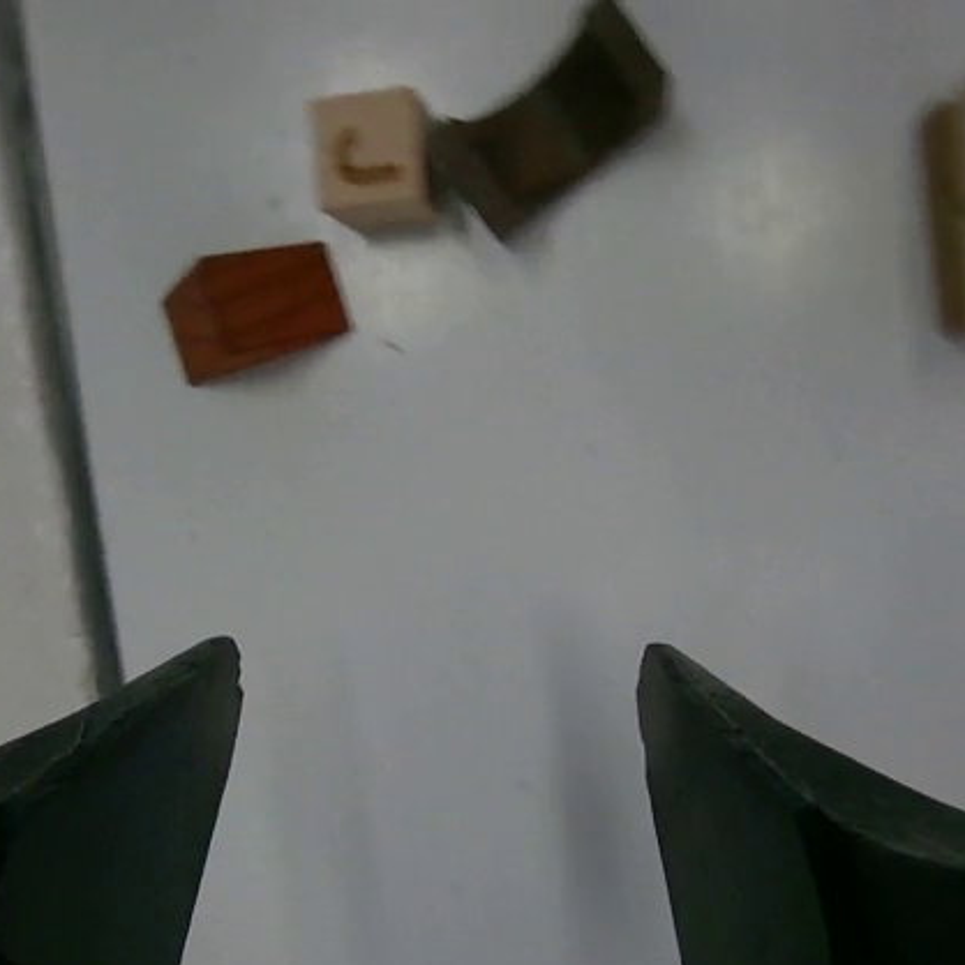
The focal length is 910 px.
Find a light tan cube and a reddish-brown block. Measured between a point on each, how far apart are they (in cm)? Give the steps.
Light tan cube: pixel (365, 132), depth ≈ 24.5 cm
Reddish-brown block: pixel (243, 310), depth ≈ 27.5 cm
Difference across the image ≈ 5.7 cm
Depth difference = 27.5 − 24.5 = 3.0 cm
Total distance = √(difference across the image² + depth difference²) = √(5.7² + 3.0²) = 6.4 cm
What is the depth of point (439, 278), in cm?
27.7
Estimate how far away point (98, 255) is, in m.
0.29
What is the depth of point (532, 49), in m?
0.26
